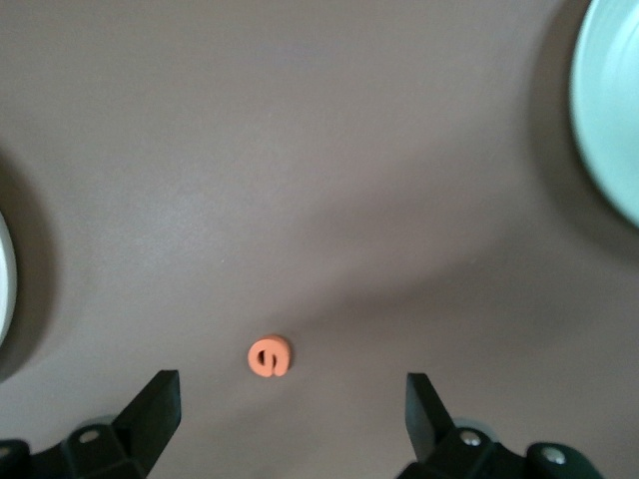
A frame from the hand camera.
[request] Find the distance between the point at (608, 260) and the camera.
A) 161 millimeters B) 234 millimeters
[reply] B
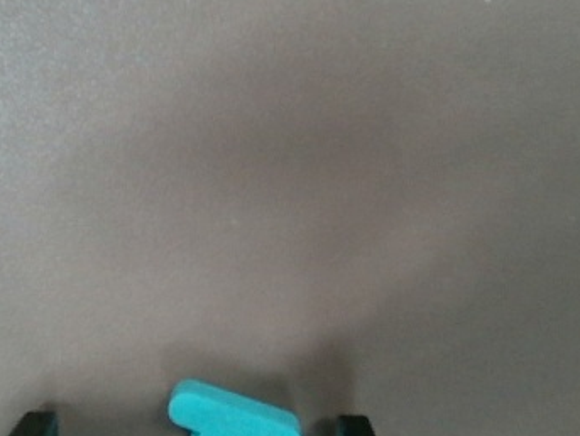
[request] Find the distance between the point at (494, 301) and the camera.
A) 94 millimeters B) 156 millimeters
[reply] B
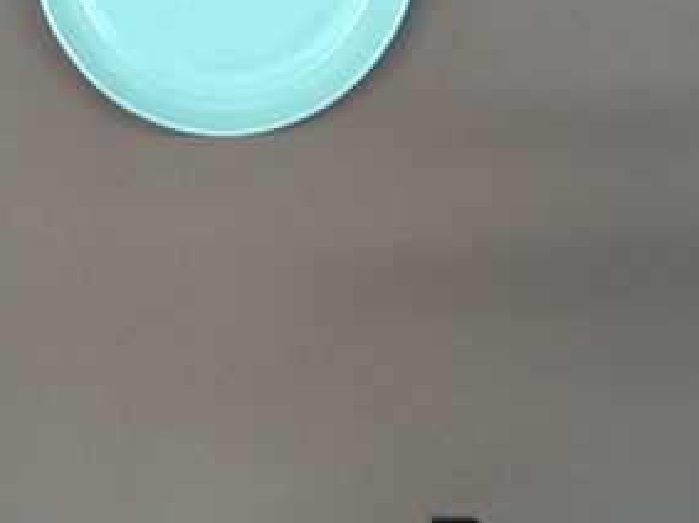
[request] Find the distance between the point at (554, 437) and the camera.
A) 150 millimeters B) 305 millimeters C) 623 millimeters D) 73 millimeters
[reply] C
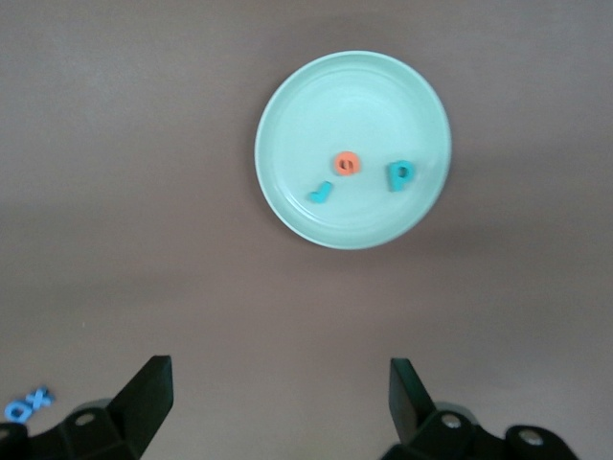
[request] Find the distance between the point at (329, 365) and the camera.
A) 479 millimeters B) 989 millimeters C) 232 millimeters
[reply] A
